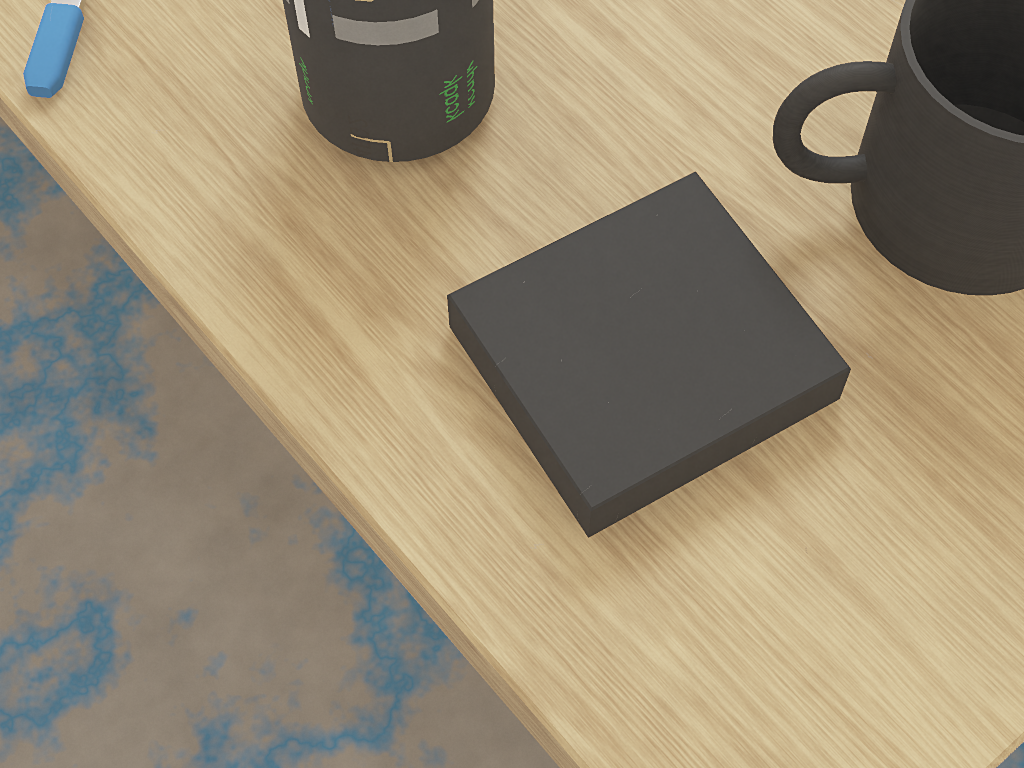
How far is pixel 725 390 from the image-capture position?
21.07 inches

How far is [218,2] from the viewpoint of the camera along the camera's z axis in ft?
2.13

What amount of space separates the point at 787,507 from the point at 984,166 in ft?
0.43

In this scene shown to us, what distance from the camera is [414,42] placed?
1.788 feet

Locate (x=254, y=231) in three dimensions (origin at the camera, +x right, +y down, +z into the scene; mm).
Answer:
(-96, -57, 595)

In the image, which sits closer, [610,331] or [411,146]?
[610,331]

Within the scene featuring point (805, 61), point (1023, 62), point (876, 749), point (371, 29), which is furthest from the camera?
point (805, 61)

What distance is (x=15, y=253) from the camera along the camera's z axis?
4.399 feet

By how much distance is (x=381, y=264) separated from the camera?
58.8 cm

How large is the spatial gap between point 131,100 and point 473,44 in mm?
148

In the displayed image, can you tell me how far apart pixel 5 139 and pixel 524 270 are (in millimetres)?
968

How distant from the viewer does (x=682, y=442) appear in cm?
52.6

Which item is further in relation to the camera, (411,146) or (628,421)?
(411,146)

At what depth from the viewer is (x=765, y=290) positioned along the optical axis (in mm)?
554

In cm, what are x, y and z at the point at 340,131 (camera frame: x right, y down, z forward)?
(-6.4, -9.5, 59.5)

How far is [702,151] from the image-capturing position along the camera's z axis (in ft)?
2.01

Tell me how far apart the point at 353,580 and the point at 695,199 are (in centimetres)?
68.9

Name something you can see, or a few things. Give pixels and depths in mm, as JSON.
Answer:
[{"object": "box", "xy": [645, 351], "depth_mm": 543}, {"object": "plug", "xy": [53, 47], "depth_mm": 625}]
